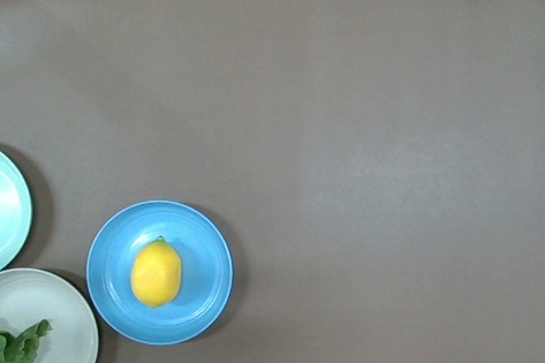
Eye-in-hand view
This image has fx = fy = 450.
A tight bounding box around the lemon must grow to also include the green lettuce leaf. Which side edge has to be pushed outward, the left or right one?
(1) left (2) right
(1) left

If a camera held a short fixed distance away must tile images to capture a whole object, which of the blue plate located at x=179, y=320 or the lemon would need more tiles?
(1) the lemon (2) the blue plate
(2) the blue plate

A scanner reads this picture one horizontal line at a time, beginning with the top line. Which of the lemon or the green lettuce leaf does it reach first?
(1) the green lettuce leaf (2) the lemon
(2) the lemon

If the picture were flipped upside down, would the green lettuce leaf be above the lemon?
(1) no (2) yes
(2) yes

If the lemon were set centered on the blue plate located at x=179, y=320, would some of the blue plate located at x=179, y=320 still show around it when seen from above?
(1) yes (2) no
(1) yes

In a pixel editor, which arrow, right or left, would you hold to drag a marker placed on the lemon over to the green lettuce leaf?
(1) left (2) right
(1) left

